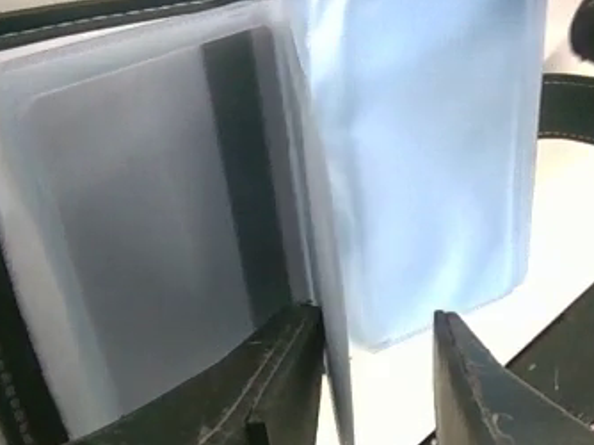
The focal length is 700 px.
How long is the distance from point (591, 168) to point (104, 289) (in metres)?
0.19

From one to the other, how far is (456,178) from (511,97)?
0.090 ft

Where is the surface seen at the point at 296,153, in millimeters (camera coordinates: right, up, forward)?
(0, 15, 152)

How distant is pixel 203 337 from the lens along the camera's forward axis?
0.497ft

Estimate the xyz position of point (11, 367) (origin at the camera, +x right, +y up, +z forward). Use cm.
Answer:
(-5.3, -2.7, 13.7)

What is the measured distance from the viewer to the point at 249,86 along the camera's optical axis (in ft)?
0.47

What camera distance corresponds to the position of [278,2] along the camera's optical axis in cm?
14.3

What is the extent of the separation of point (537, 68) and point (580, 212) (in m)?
0.09

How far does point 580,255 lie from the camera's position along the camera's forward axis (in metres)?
0.27

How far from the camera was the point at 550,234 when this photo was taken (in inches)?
9.79

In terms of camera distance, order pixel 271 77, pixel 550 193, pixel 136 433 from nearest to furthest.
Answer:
pixel 136 433 < pixel 271 77 < pixel 550 193

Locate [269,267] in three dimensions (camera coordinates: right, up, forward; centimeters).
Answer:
(-0.6, -1.0, 15.7)

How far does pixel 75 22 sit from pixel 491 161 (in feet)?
0.38

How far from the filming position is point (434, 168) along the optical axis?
0.601 feet

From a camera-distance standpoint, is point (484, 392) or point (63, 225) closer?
point (484, 392)

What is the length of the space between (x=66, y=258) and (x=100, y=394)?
29 mm

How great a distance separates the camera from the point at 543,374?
276 millimetres

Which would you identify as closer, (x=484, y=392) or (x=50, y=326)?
(x=484, y=392)

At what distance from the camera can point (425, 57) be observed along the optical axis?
172 mm

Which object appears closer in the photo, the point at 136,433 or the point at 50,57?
the point at 136,433

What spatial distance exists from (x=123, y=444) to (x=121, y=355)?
68 mm

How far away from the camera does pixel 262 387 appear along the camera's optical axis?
98 mm

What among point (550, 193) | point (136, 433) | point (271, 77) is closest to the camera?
point (136, 433)
